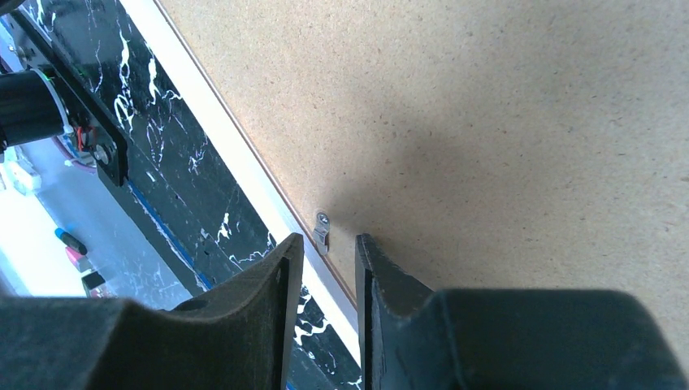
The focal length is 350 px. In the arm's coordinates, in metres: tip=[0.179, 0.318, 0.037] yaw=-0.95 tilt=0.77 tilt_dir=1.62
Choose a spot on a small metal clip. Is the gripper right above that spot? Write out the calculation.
Small metal clip: pixel (322, 229)
Going straight down, the gripper lands at: (344, 228)
Error right in the image ≈ -0.013 m
Error up in the image ≈ -0.006 m
Image right, in the arm's axes = (cos(yaw), sin(yaw)) = (cos(-0.95), sin(-0.95)) = (0.582, -0.813)
Image up, in the arm's axes = (-sin(yaw), cos(yaw)) = (0.813, 0.582)
Move = error right × image right + error up × image up = -0.013 × (0.582, -0.813) + (-0.006) × (0.813, 0.582) = (-0.012, 0.007) m
Goal = tip + move = (0.179, 0.318) + (-0.012, 0.007) = (0.167, 0.325) m
Length of the move = √((-0.012)² + 0.007²) = 0.014 m
Lined up (within 0.02 m)? 0.014 < 0.02, so yes
